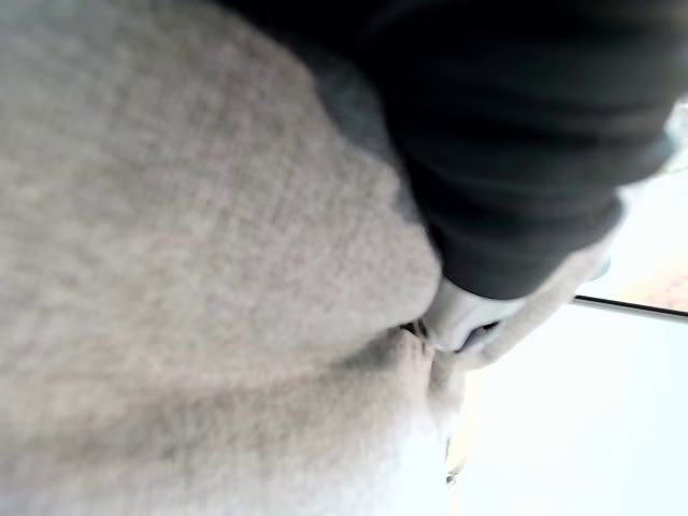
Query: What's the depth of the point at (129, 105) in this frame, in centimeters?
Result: 4.2 centimeters.
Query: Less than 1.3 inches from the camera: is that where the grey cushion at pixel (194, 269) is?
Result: No.
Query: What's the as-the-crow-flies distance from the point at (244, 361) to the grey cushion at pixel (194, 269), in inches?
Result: 0.9 inches.
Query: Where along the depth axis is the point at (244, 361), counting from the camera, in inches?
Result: 2.5 inches.
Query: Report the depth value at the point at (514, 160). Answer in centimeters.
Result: 5.0 centimeters.
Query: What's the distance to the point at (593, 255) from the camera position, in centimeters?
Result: 7.8 centimeters.
